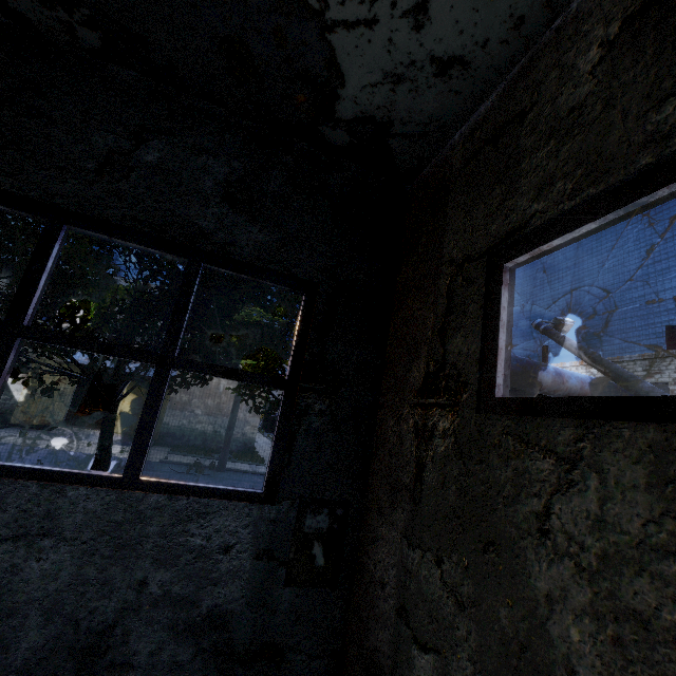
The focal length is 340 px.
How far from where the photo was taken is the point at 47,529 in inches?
113

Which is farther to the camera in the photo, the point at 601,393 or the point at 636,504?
the point at 601,393

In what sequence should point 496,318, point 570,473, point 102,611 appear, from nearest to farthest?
point 570,473 < point 496,318 < point 102,611

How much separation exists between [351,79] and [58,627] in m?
5.63

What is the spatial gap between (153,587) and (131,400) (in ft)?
76.6

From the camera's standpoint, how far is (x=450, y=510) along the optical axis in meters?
2.51

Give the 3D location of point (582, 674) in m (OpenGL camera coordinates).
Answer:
(1.09, -1.50, -1.50)

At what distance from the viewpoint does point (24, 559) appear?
9.18 ft

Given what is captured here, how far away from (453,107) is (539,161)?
1542mm

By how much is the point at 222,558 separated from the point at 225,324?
4.95 meters

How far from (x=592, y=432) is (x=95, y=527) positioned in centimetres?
384

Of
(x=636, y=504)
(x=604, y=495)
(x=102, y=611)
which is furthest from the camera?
(x=102, y=611)

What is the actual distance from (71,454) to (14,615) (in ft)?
55.5

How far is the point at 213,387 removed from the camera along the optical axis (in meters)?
24.6

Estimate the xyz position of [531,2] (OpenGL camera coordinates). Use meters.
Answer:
(1.50, 2.60, -2.62)

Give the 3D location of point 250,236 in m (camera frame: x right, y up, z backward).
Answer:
(-1.01, 1.18, -3.90)

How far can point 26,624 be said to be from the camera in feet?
8.96

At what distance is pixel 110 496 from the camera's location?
3055 millimetres

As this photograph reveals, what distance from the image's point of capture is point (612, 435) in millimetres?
1619

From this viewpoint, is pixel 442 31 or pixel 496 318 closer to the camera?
pixel 496 318

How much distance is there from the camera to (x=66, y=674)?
2758mm

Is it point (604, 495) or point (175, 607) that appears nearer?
point (604, 495)

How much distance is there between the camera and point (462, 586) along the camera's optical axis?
7.37 ft
